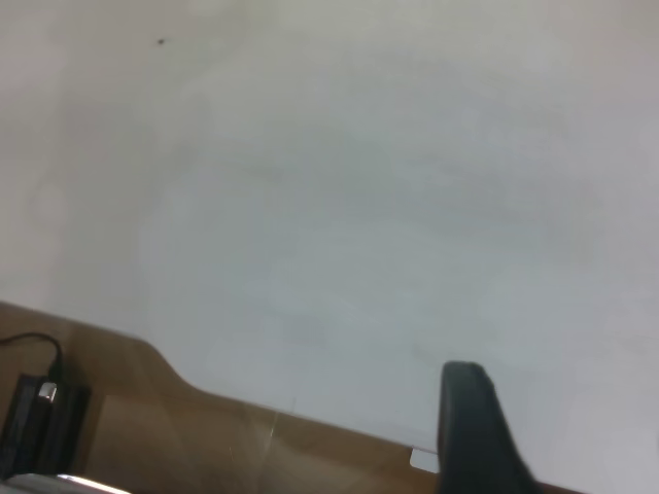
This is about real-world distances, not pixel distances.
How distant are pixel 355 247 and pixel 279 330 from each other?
0.09 metres

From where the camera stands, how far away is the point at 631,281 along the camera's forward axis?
0.46 m

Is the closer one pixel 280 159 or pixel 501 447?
pixel 501 447

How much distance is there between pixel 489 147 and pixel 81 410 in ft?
3.64

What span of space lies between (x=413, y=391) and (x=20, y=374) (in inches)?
45.23

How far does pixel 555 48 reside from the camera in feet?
1.71

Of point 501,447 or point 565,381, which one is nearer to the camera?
point 501,447

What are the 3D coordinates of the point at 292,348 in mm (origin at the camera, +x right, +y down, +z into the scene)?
(-22, 70, 452)

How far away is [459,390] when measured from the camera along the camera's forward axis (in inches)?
4.31

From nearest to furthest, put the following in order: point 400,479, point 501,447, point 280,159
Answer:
point 501,447, point 280,159, point 400,479

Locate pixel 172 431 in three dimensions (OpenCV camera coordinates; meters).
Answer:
(-0.315, 0.374, 1.309)

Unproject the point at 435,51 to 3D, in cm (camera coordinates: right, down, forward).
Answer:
(9.2, -16.7, 52.3)

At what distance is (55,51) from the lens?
53.0 centimetres

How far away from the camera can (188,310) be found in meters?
0.46

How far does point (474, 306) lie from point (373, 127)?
0.535ft

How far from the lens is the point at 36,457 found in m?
1.22

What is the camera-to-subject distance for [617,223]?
1.559 feet

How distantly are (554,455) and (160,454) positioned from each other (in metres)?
1.04

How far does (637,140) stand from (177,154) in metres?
0.36

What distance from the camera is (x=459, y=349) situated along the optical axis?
44.9 cm

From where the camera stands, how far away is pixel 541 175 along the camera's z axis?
48.8 cm

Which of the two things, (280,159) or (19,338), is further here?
(19,338)

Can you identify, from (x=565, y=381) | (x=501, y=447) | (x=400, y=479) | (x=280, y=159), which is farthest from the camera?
(x=400, y=479)
